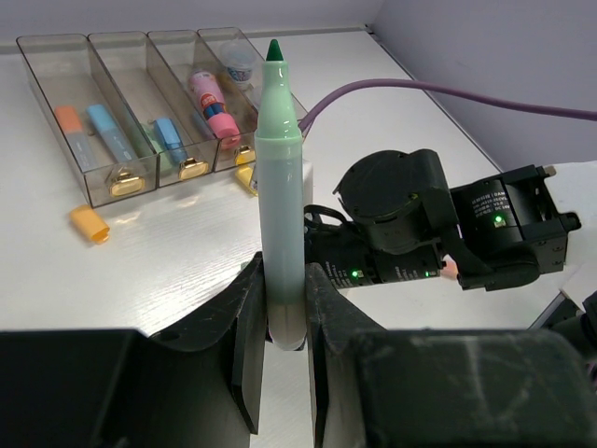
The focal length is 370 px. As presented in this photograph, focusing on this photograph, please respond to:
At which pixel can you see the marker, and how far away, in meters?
[281, 187], 0.105 meters

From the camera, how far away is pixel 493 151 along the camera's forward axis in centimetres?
80.0

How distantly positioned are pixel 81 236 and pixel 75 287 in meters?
0.059

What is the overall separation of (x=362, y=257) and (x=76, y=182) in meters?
0.345

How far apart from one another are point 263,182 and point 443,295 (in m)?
0.479

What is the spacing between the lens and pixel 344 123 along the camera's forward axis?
2.150ft

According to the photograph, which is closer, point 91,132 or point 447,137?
point 91,132

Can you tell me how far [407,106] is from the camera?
0.761 metres

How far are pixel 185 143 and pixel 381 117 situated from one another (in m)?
0.390

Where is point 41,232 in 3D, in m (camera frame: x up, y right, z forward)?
(-0.004, -0.271, 0.377)

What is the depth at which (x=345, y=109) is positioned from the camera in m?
0.680

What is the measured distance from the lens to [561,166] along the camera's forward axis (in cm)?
25.0

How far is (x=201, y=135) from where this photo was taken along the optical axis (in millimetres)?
503

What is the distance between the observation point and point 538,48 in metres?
0.677

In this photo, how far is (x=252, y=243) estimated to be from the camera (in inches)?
18.05

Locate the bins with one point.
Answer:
(56, 104)

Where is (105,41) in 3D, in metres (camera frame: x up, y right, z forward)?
(0.255, -0.266, 0.490)

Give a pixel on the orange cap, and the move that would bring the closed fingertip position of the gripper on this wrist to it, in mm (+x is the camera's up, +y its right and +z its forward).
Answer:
(90,225), offset (20, -217, 233)

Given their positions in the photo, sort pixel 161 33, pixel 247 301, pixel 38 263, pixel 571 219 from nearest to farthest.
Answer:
pixel 247 301
pixel 571 219
pixel 38 263
pixel 161 33

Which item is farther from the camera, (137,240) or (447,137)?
(447,137)
